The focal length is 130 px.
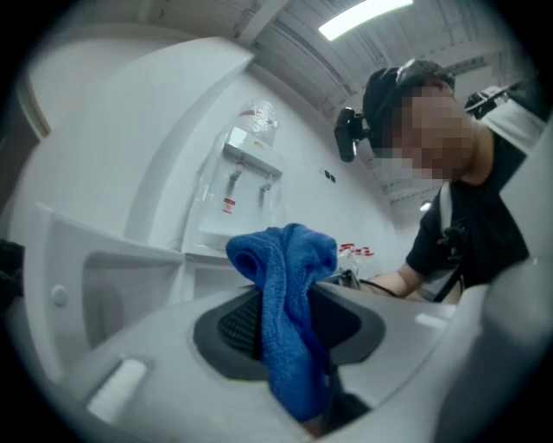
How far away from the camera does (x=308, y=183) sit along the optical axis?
1.11m

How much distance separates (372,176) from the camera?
2.89 metres

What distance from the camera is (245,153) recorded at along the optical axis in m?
0.41

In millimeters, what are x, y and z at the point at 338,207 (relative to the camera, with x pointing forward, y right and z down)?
(1331, 610, -143)

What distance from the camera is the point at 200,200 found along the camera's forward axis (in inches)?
11.49

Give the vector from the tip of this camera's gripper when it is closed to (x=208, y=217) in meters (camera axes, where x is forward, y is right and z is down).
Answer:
(0.208, -0.200, -0.061)

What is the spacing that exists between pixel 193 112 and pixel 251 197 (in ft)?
1.68

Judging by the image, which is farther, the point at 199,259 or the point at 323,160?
the point at 323,160

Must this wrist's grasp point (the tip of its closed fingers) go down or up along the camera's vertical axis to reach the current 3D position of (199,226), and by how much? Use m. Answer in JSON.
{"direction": "up", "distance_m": 0.040}

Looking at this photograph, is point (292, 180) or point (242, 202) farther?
point (292, 180)

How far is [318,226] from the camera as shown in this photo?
3.439ft

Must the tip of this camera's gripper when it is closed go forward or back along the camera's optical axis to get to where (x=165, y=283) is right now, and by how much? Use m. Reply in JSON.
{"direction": "forward", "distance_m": 0.095}

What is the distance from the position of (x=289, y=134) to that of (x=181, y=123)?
1.01 meters

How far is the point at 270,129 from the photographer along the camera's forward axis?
592 millimetres

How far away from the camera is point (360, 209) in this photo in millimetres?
1748

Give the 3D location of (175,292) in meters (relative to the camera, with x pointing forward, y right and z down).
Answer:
(0.217, -0.230, 0.156)

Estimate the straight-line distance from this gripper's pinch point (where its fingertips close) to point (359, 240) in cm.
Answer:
172.2

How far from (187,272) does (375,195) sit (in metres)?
3.40

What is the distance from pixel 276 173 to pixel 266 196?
0.364 feet

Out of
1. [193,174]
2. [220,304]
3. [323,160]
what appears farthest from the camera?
[323,160]

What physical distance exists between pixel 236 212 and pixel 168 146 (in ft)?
1.16

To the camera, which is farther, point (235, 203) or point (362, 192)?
point (362, 192)

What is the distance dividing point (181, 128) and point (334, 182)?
1.47 meters

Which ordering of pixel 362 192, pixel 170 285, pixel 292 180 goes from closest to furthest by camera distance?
pixel 170 285 → pixel 292 180 → pixel 362 192

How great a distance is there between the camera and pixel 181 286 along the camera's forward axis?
234 mm

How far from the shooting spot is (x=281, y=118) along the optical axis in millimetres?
1131

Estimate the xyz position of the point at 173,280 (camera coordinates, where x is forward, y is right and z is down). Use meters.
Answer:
(0.216, -0.230, 0.128)
